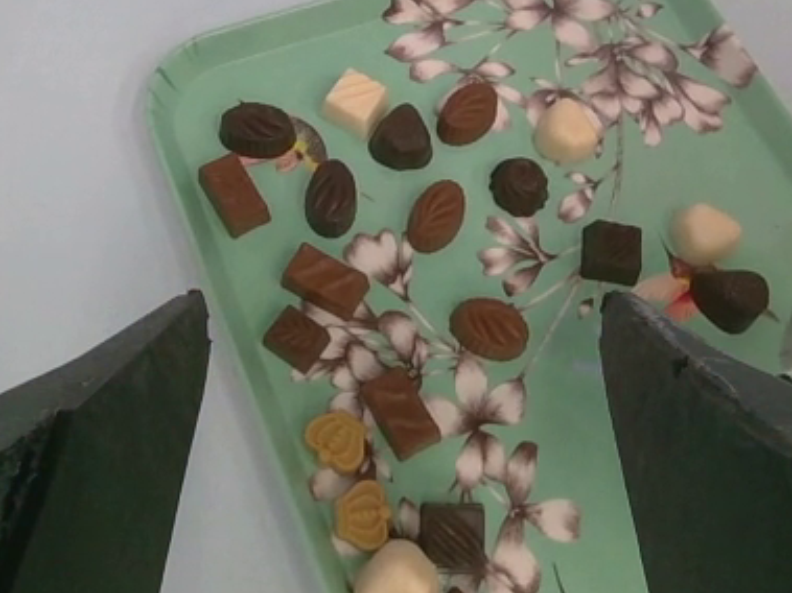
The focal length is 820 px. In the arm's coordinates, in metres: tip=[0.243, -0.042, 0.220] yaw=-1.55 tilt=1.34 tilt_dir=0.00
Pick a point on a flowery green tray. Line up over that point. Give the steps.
Flowery green tray: pixel (594, 15)
Where the gripper would land: (353, 475)
Gap right in the image ≈ 0.128 m
Gap up in the image ≈ 0.250 m
Image right, in the arm's axes = (cos(yaw), sin(yaw)) = (cos(-1.55), sin(-1.55)) = (0.021, -1.000)
Image up, in the arm's axes = (-sin(yaw), cos(yaw)) = (1.000, 0.021)
Move = gap right × image right + gap up × image up = 0.128 × (0.021, -1.000) + 0.250 × (1.000, 0.021) = (0.253, -0.123) m
Target = tip + move = (0.243, -0.042) + (0.253, -0.123) = (0.496, -0.165) m
Distance to move = √(0.253² + (-0.123)²) = 0.281 m
Lined up before the move (within 0.02 m)? 0.281 ≥ 0.02, so no
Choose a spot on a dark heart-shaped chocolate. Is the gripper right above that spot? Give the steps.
Dark heart-shaped chocolate: pixel (398, 145)
Where the gripper would land: (353, 475)
Gap right in the image ≈ 0.017 m
Gap up in the image ≈ 0.151 m
Image right, in the arm's axes = (cos(yaw), sin(yaw)) = (cos(-1.55), sin(-1.55)) = (0.021, -1.000)
Image up, in the arm's axes = (-sin(yaw), cos(yaw)) = (1.000, 0.021)
Move = gap right × image right + gap up × image up = 0.017 × (0.021, -1.000) + 0.151 × (1.000, 0.021) = (0.151, -0.014) m
Target = tip + move = (0.243, -0.042) + (0.151, -0.014) = (0.394, -0.056) m
Distance to move = √(0.151² + (-0.014)²) = 0.152 m
Lined up (within 0.02 m)? 0.152 ≥ 0.02, so no
